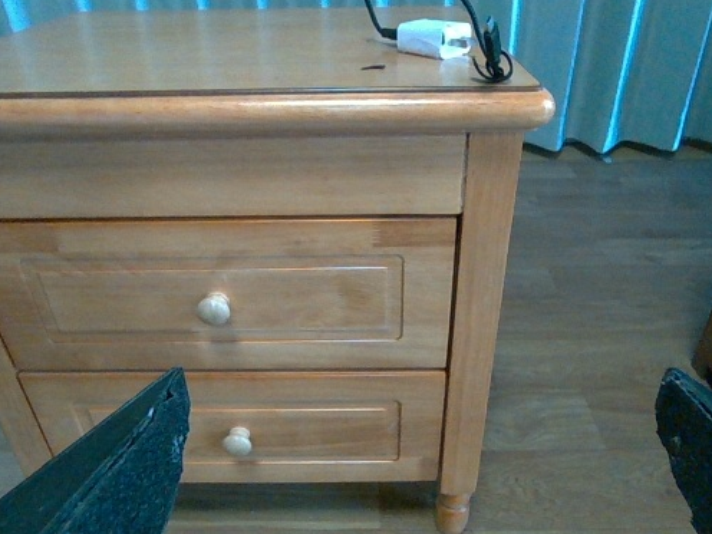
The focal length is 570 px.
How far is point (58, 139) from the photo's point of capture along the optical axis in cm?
38.0

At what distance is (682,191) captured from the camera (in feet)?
4.281

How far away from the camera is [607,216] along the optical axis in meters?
1.218

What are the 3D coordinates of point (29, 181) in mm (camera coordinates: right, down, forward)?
(-228, -60, 399)

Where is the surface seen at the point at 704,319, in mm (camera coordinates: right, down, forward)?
(570, 86, 922)

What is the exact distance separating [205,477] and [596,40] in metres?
1.347

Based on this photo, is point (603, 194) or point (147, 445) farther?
point (603, 194)

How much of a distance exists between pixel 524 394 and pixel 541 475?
0.132 m

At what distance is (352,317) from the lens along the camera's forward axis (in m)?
0.455

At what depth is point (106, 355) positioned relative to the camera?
483 millimetres

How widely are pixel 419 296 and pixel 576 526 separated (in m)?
0.383

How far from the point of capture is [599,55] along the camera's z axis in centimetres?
139.9

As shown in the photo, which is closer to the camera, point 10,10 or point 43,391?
point 43,391

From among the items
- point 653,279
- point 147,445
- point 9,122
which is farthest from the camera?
point 653,279

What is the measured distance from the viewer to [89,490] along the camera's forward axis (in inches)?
2.77

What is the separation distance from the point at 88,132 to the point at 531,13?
1.266 metres

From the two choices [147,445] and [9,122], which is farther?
[9,122]

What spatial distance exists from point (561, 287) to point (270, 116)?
0.777 metres

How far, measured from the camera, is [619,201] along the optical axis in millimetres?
1269

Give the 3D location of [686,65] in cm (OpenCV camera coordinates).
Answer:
(80.4, -49.1, 135.3)

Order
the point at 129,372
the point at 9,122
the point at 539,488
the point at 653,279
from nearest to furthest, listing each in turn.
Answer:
the point at 9,122 < the point at 129,372 < the point at 539,488 < the point at 653,279

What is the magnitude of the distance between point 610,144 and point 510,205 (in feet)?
4.150

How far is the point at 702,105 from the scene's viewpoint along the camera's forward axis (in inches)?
57.20
